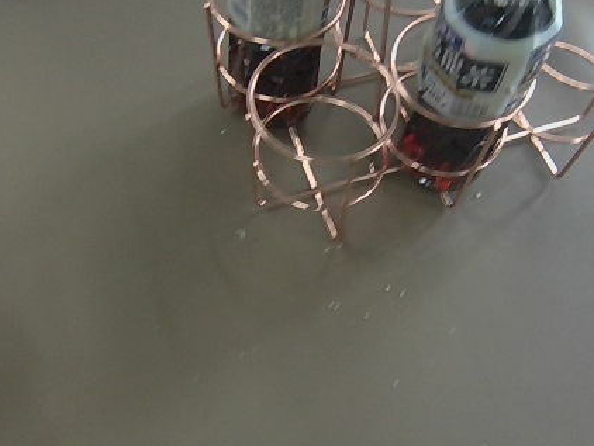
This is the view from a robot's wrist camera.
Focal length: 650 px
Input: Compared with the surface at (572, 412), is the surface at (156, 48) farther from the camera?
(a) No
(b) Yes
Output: b
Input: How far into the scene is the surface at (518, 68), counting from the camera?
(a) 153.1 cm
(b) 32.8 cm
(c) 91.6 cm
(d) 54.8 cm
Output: b
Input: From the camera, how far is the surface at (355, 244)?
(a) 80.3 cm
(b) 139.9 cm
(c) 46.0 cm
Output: c
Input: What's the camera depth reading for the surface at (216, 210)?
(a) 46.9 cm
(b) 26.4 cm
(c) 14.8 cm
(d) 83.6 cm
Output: a
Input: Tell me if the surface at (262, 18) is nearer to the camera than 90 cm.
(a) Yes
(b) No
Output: a
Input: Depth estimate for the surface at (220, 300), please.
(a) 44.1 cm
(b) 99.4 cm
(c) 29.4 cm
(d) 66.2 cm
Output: a
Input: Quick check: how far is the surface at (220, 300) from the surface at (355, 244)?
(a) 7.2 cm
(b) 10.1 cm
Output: b
